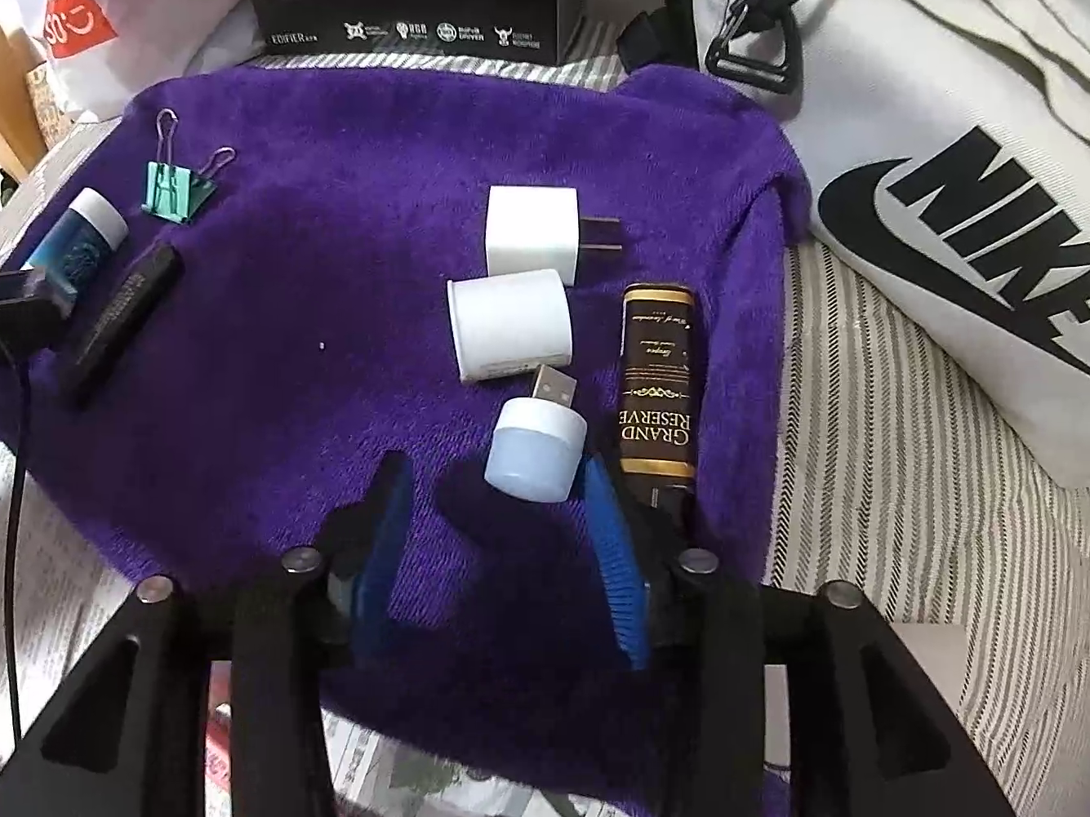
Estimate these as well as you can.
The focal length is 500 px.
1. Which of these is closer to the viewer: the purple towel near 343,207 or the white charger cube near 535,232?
The white charger cube.
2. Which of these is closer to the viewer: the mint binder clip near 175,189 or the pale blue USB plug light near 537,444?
The pale blue USB plug light.
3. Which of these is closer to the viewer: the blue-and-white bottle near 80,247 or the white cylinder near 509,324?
The white cylinder.
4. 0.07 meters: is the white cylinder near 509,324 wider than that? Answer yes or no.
No.
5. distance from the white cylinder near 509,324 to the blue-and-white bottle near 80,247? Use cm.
20.4 centimeters.
